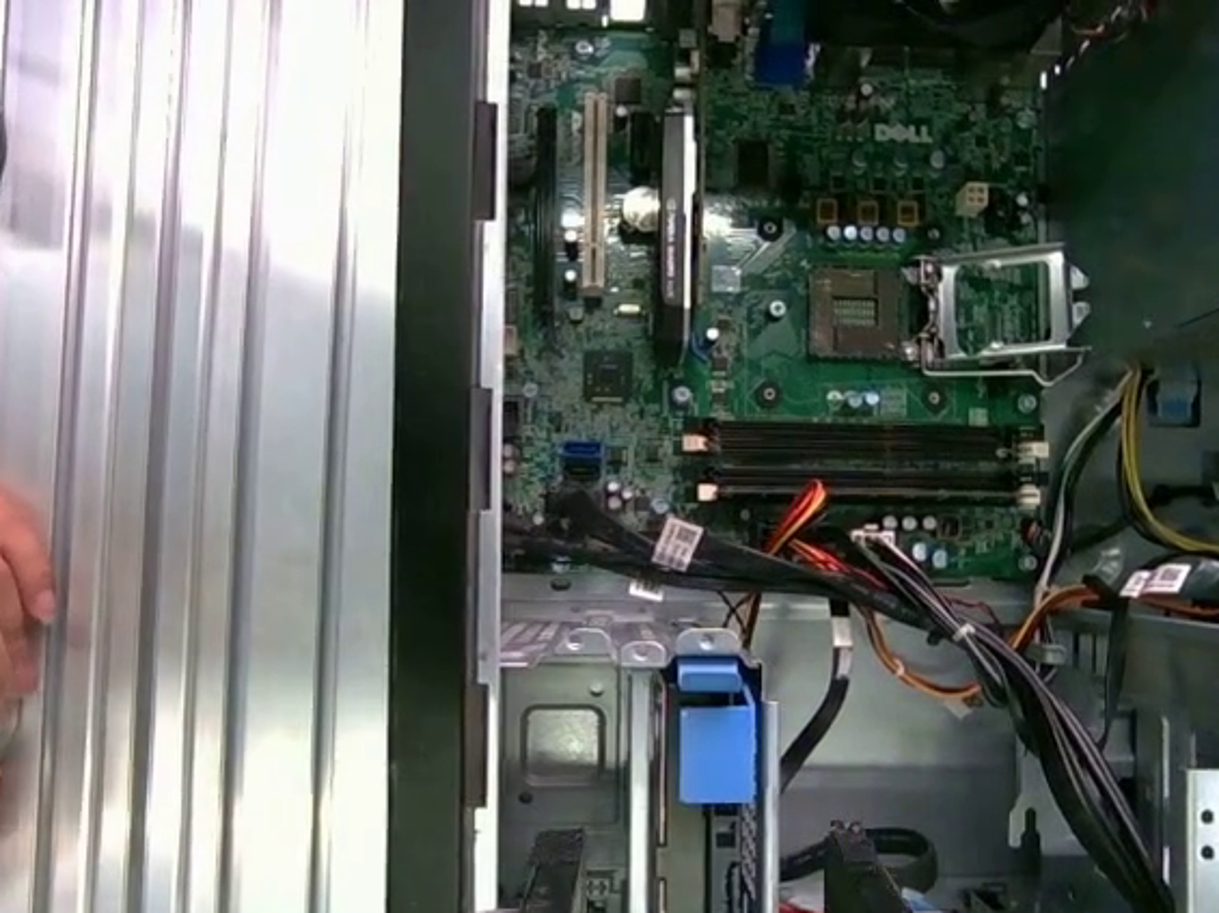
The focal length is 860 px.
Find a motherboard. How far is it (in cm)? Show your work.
Location: (728, 221)
Opposite edges: (764, 528), (784, 69)
Size in pixels = sqrt((784 - 764)^2 + (528 - 69)^2) = 459 px
Real size: about 20.5 cm
Distance from the camera = focal length * real size / size in pixels = 860 * 20.5 / 459 = 38.4 cm
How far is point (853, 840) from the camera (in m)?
0.147
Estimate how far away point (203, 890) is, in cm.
37.6
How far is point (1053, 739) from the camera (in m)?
0.288
